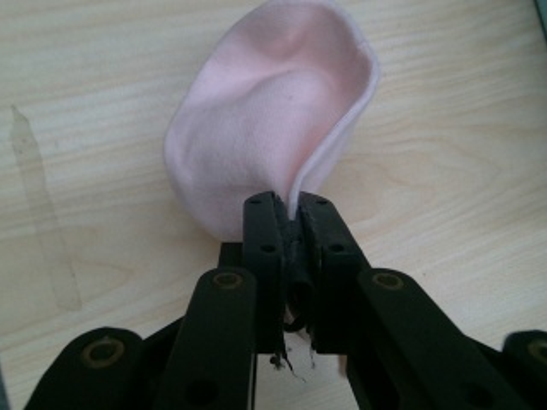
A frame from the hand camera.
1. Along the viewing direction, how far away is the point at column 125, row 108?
roughly 0.162 m
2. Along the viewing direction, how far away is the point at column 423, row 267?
roughly 0.183 m
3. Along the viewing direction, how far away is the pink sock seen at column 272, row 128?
roughly 0.121 m
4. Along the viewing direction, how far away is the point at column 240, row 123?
roughly 0.127 m
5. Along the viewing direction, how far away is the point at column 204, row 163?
roughly 0.138 m
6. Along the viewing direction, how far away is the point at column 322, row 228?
roughly 0.091 m
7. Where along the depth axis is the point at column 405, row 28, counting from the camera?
roughly 0.189 m
